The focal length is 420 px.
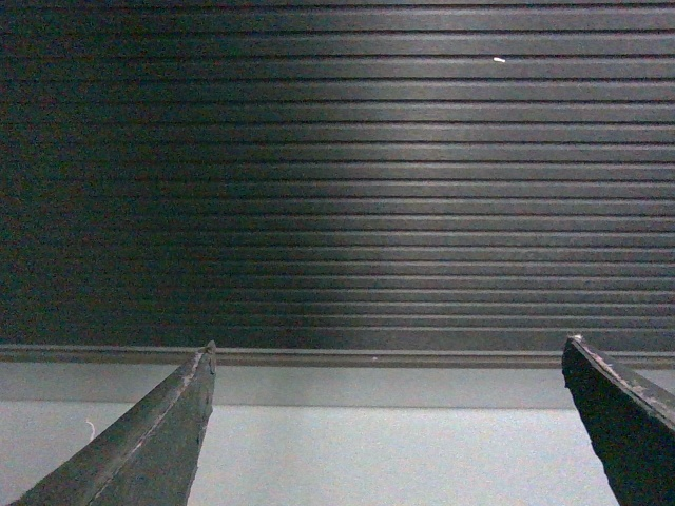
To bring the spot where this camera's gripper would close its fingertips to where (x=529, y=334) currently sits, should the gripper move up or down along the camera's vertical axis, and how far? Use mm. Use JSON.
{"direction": "down", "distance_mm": 85}

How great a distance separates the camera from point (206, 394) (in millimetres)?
92

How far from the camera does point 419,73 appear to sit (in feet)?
1.481

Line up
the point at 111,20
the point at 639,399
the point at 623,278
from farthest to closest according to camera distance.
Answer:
the point at 623,278
the point at 111,20
the point at 639,399

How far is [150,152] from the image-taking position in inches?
19.68

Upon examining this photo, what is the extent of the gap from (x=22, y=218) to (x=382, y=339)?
1.668 feet

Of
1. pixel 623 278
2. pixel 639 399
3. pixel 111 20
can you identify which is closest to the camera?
pixel 639 399

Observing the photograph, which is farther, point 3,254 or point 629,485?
point 3,254

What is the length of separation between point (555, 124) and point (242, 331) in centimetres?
49.2

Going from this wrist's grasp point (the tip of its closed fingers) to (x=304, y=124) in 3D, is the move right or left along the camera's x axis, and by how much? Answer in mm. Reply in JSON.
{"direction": "left", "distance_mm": 56}

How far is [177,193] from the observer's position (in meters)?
0.524

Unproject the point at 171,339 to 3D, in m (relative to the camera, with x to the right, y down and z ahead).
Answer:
(-0.264, 0.119, 0.639)

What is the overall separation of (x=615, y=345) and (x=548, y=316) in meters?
0.120

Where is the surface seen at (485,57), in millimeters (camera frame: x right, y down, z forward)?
(149, -217, 445)

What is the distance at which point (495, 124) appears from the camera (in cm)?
48.0

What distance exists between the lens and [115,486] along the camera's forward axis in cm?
6.4

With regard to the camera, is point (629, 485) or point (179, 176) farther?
point (179, 176)

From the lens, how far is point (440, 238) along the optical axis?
1.811 ft

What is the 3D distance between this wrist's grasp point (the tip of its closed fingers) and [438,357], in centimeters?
53.0

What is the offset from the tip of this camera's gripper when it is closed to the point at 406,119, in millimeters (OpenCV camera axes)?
(60, -184, 374)

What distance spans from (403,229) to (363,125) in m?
0.142

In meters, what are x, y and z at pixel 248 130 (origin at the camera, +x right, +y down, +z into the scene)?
(-0.111, -0.152, 0.485)

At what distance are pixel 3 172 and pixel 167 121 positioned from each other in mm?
224

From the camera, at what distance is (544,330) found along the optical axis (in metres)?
0.622

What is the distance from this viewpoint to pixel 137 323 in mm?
625

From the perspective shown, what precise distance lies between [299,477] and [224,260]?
32.5 cm

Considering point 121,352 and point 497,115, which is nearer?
point 497,115
